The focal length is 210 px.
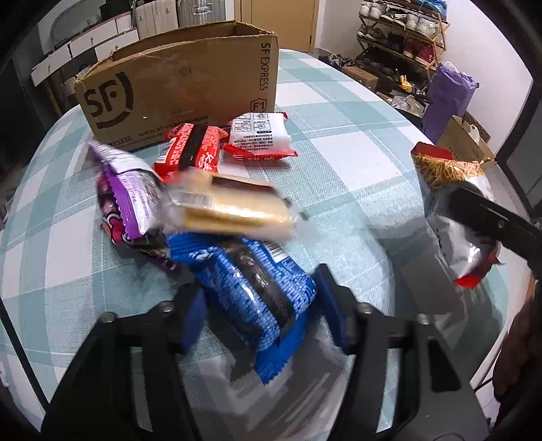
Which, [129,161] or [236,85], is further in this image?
[236,85]

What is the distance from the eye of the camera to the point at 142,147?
9.07 inches

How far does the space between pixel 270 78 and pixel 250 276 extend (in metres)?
0.22

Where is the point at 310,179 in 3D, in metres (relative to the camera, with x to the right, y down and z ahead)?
(0.046, -0.035, 0.208)

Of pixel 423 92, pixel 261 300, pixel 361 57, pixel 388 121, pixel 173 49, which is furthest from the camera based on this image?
pixel 361 57

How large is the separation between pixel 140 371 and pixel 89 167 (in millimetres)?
274

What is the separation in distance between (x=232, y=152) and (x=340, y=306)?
0.17 meters

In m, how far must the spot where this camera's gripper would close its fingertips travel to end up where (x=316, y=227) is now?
0.07

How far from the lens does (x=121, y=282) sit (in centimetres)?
14.1

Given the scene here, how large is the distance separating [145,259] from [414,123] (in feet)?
4.09

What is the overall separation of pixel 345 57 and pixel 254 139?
9.356 feet

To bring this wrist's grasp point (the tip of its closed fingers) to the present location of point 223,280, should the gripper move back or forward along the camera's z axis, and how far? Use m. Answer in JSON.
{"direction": "back", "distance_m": 0.034}

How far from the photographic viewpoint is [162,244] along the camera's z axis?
0.460 ft

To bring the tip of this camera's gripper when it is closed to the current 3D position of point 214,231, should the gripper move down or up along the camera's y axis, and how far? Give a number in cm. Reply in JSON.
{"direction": "up", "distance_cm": 2.6}

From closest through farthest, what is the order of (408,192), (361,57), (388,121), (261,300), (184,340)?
(184,340) < (261,300) < (408,192) < (388,121) < (361,57)

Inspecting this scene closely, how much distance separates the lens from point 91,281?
0.450 ft

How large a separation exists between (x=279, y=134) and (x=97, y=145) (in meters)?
0.17

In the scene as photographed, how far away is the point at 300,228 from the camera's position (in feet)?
0.58

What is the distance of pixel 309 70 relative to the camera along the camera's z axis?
405 millimetres

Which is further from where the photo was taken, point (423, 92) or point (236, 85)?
point (423, 92)

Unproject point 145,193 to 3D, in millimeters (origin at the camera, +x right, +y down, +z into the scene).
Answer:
(-74, -13, 113)

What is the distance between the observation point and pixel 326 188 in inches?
7.96

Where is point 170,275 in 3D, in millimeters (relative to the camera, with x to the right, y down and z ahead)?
(-76, 49, 149)

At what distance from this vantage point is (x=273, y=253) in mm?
110

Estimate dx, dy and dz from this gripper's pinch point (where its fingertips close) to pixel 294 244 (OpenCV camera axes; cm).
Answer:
(2.3, -1.0, 3.8)

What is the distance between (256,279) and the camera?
9.6cm

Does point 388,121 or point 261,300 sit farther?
point 388,121
